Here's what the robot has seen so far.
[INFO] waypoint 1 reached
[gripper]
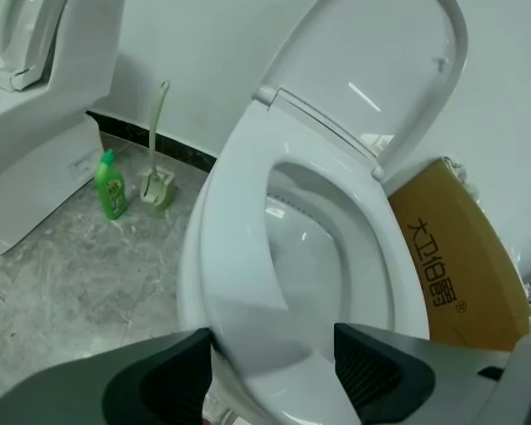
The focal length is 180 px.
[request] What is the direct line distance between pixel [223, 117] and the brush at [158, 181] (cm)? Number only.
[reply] 33.4
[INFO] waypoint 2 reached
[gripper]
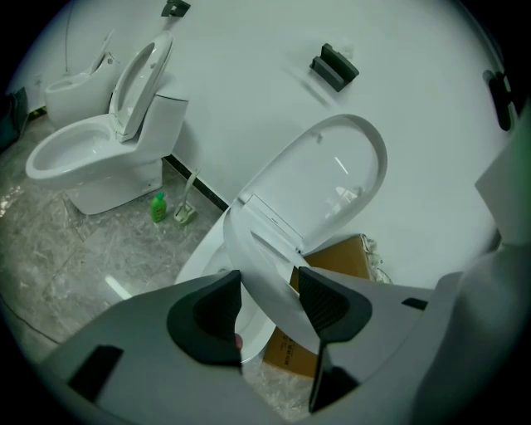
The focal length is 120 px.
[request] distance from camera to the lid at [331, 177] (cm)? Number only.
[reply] 41.7
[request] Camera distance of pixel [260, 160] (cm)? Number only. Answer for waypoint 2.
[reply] 64.5
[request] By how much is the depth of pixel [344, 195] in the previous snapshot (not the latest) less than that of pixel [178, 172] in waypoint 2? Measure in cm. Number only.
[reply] 51.5
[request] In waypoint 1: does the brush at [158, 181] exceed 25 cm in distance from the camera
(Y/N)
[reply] Y
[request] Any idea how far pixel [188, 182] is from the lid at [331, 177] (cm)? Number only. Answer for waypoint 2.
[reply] 58.1
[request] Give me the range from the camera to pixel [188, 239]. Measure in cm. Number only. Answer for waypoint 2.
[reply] 68.7
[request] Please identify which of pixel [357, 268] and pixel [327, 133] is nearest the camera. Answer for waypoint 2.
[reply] pixel [327, 133]
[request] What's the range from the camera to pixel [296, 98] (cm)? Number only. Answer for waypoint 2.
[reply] 42.6
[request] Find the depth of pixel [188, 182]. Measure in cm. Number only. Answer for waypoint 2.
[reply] 49.3
